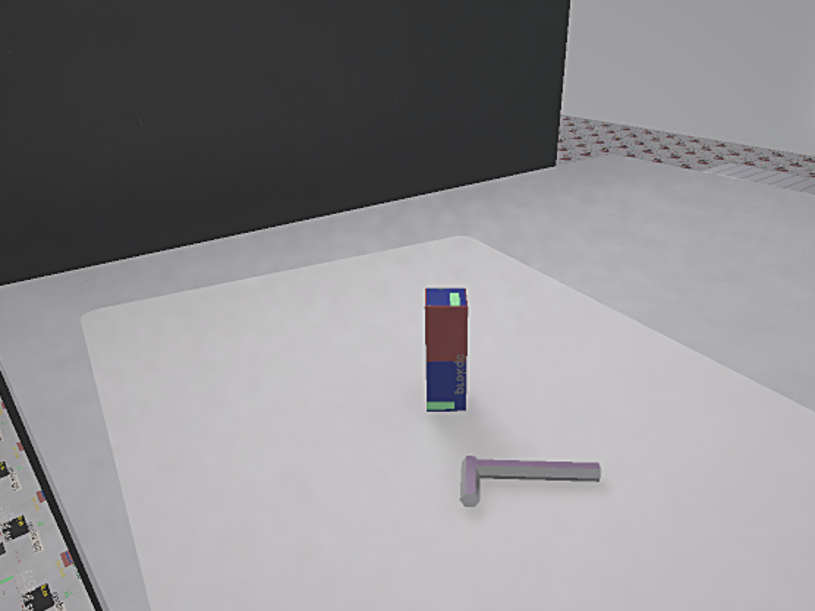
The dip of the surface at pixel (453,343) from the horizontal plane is 90 deg.
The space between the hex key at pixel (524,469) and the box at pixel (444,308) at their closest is 5 cm.
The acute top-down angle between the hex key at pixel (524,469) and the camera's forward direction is 83 deg.
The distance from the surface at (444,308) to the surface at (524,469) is 10 cm.
